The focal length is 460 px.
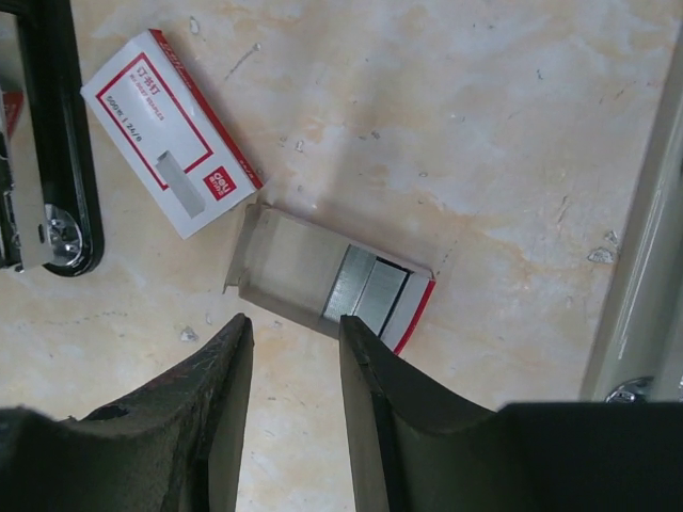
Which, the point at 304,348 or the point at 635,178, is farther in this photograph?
the point at 304,348

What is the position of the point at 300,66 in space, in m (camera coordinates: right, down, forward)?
(-0.015, -0.067, 0.164)

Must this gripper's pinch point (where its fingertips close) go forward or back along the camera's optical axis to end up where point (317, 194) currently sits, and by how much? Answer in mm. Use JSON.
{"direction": "forward", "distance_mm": 29}

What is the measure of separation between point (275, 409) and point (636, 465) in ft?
0.642

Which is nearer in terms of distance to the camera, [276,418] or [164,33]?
[164,33]

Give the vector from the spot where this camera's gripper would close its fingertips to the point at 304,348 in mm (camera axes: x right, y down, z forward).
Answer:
(-2, 19, 52)

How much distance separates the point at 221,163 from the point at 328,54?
0.054 m

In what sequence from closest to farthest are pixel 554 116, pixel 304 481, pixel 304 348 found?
1. pixel 554 116
2. pixel 304 348
3. pixel 304 481

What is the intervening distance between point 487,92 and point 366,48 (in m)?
0.043

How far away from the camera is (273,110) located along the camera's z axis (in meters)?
0.170

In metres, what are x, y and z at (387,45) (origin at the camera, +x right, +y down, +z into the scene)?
(0.015, -0.071, 0.157)

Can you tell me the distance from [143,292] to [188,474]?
0.160 metres

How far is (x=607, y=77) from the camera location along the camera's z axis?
0.150 metres

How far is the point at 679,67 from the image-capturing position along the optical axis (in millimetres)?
146

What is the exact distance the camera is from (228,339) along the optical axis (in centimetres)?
11.4

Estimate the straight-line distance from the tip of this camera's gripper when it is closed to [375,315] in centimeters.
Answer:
4.2

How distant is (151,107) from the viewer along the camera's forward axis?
165mm

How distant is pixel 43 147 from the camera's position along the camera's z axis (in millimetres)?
182

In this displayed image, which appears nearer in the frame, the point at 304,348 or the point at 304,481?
the point at 304,348

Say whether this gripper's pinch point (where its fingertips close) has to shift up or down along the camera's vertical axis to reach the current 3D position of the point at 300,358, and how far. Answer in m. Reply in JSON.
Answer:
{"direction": "down", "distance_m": 0.024}

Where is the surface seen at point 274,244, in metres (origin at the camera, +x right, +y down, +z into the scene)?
(-0.027, -0.004, 0.184)

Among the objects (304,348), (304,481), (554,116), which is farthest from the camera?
(304,481)

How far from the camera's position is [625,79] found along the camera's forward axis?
0.149 m

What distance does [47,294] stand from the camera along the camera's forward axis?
8.54 inches

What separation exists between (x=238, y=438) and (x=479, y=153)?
0.395ft

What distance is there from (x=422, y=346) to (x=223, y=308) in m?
0.086

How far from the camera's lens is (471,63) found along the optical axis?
6.10 inches
